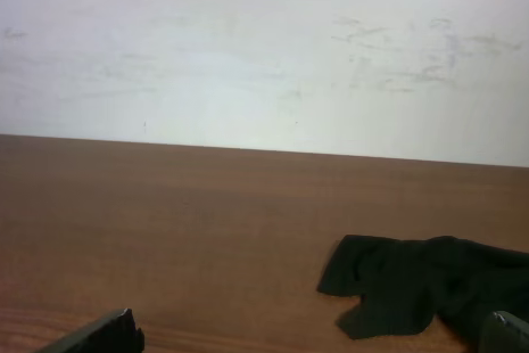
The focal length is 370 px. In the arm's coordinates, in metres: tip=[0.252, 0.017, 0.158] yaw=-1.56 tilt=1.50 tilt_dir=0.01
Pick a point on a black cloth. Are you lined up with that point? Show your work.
Black cloth: pixel (455, 279)
Where the gripper would land if it went straight down: below the picture
Error right in the picture ≈ 0.136 m
Error up in the picture ≈ 0.195 m
Picture right, in the arm's axes = (cos(yaw), sin(yaw)) = (cos(-1.56), sin(-1.56)) = (0.011, -1.000)
Picture up, in the arm's axes = (-sin(yaw), cos(yaw)) = (1.000, 0.011)
Move = error right × picture right + error up × picture up = 0.136 × (0.011, -1.000) + 0.195 × (1.000, 0.011) = (0.196, -0.134) m
Target = tip + move = (0.252, 0.017) + (0.196, -0.134) = (0.448, -0.117) m
Distance to move = √(0.196² + (-0.134)²) = 0.237 m
Lined up (within 0.02 m)? 0.237 ≥ 0.02, so no
